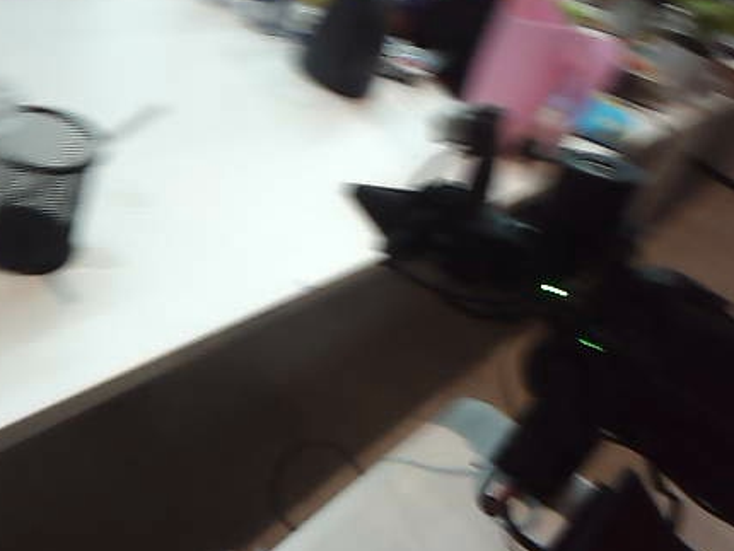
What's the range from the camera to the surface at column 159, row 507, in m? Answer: 1.355 metres.
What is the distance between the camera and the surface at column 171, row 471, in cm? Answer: 142.5 centimetres.
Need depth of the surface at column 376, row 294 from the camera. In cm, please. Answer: 216.3 centimetres.
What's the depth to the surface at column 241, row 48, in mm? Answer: 1134 millimetres.
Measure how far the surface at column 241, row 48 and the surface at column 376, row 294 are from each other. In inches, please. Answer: 44.1 inches.
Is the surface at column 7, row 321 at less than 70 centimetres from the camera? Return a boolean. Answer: True
